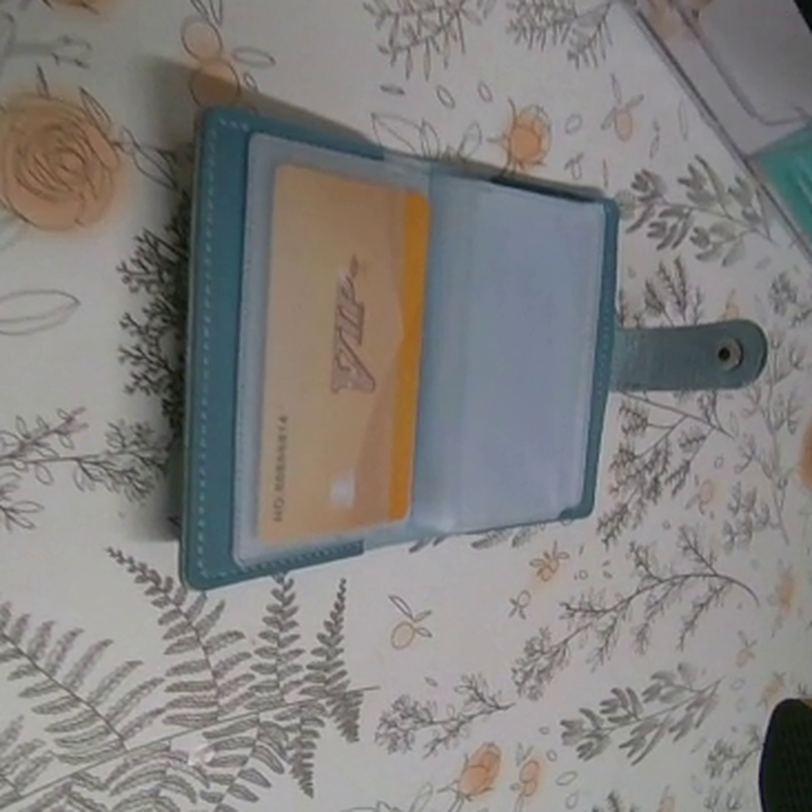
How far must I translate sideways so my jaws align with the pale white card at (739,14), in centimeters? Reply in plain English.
The left/right displacement of the pale white card at (739,14) relative to the tool tip is 13.0 centimeters right.
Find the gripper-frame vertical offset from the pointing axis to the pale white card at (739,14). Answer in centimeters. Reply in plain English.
The up/down offset of the pale white card at (739,14) from the tool axis, in the gripper frame, is 7.1 centimeters up.
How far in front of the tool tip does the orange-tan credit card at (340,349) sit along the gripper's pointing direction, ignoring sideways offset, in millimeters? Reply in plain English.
The remaining forward travel before the fingers are even with the orange-tan credit card at (340,349) is 128 millimeters.
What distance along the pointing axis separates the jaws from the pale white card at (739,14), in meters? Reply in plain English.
Along where the gripper points, the separation between its tips and the pale white card at (739,14) is 0.234 meters.
